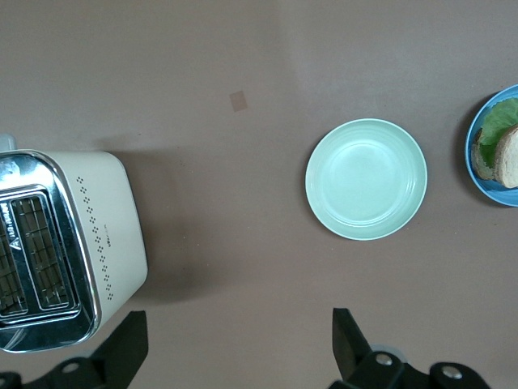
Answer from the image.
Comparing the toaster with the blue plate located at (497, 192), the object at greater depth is the blue plate.
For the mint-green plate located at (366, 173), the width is 200 millimeters.
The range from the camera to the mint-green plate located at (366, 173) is 527 millimeters.
